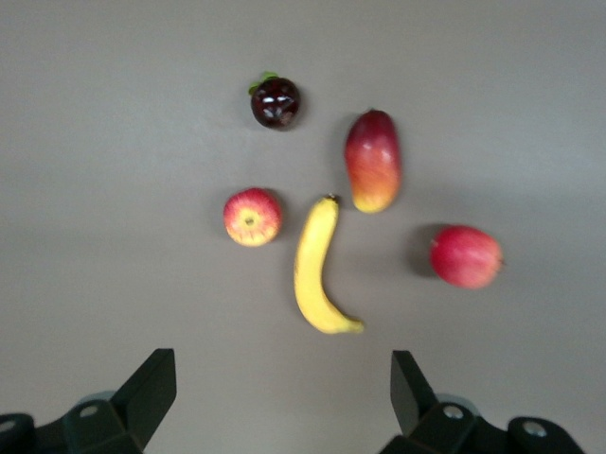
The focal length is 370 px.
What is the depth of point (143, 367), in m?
0.13
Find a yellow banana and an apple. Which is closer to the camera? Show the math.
Yellow banana: pixel (318, 311), depth ≈ 48.5 cm
Apple: pixel (251, 212), depth ≈ 43.7 cm
Compare the depths: 43.7 < 48.5
Closer: apple
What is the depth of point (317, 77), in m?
0.47
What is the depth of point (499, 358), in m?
0.52
